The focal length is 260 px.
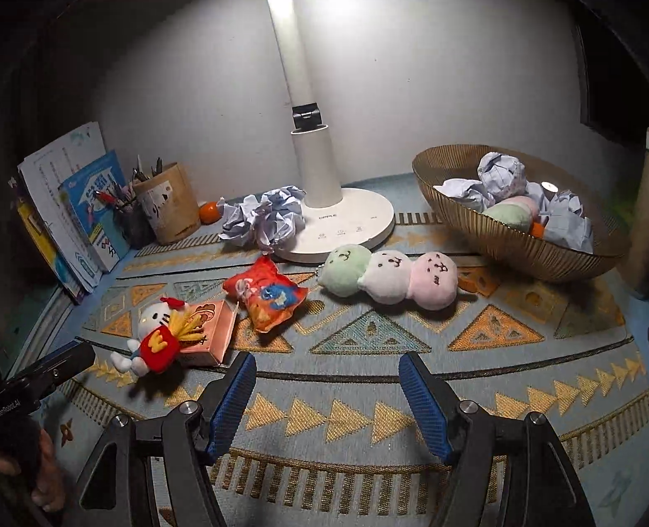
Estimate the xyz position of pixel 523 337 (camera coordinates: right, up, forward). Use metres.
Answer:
(0.152, -0.052, 0.145)

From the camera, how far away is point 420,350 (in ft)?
0.528

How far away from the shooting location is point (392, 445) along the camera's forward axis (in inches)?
4.49

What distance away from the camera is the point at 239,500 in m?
0.094

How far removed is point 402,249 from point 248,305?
158 mm

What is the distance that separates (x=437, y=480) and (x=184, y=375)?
199mm

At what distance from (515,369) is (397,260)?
0.404 ft

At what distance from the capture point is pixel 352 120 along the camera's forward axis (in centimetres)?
31.7

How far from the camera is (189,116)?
0.327 m

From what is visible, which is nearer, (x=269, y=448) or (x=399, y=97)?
(x=269, y=448)

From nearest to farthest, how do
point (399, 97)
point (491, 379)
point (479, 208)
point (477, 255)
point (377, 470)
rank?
1. point (377, 470)
2. point (491, 379)
3. point (479, 208)
4. point (477, 255)
5. point (399, 97)

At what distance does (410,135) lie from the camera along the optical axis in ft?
1.039

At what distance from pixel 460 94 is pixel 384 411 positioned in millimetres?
383

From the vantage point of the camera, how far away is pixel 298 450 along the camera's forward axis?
0.395 feet

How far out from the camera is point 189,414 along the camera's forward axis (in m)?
0.064

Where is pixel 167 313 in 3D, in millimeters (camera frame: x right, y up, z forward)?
(-137, -40, 189)

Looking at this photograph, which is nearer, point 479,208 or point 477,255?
point 479,208

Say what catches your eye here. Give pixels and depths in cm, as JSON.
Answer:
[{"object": "patterned mat", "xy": [364, 394], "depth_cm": 14.4}, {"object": "pink box", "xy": [211, 336], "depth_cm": 17.8}, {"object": "tan pen holder", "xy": [169, 203], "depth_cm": 34.0}]
